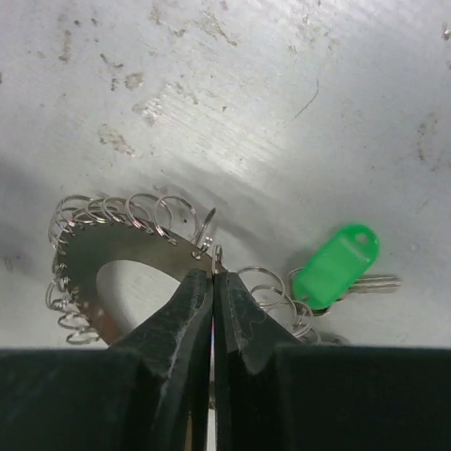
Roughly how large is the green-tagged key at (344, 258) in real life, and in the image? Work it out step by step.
Real span ≈ 4.8 cm
Opposite edges: (303, 300), (372, 230)
Span in the image = sqrt((372 - 303)^2 + (300 - 230)^2) = 98 px
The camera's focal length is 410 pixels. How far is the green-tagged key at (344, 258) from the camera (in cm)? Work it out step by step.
Depth = focal length * real span / span in the image = 410 * 4.8 / 98 = 20.1 cm
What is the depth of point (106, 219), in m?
0.223
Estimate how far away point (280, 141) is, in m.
0.187
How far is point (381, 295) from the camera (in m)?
0.202
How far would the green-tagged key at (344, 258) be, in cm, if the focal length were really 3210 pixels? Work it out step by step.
Depth = focal length * real span / span in the image = 3210 * 4.8 / 98 = 157.2 cm
